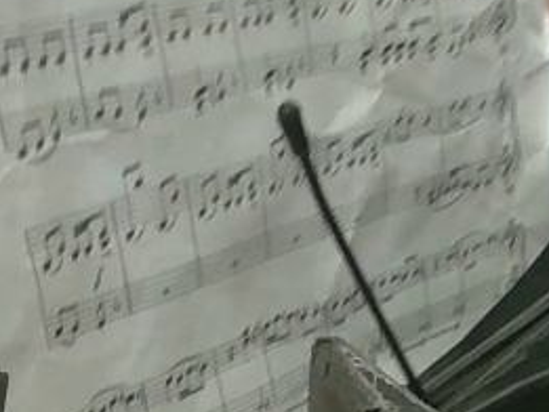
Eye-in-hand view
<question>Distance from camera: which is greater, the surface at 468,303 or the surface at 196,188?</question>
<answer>The surface at 468,303</answer>
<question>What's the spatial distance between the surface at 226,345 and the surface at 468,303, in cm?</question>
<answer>10.6 cm</answer>
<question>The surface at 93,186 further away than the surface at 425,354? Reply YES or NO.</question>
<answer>NO</answer>
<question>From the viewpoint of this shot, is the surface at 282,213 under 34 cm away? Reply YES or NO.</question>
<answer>YES</answer>
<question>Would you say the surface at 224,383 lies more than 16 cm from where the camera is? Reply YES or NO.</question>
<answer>YES</answer>
